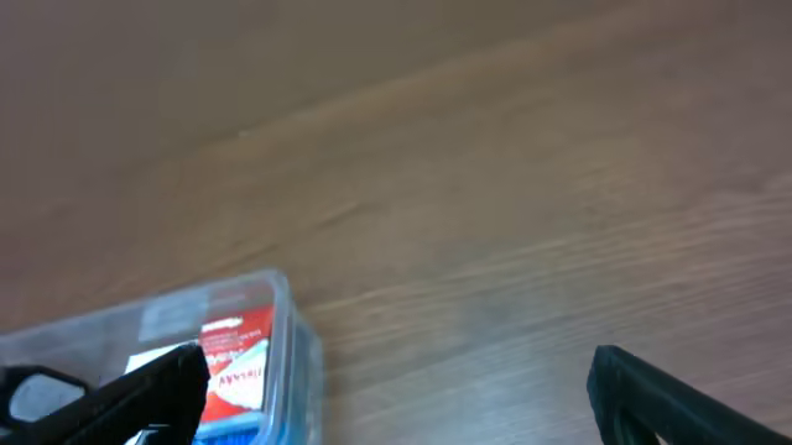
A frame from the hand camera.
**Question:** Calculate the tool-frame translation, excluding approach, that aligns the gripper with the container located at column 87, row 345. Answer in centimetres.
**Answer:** left by 28.3 centimetres, down by 18.6 centimetres

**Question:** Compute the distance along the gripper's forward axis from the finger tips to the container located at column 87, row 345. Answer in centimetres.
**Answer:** 21.2 centimetres

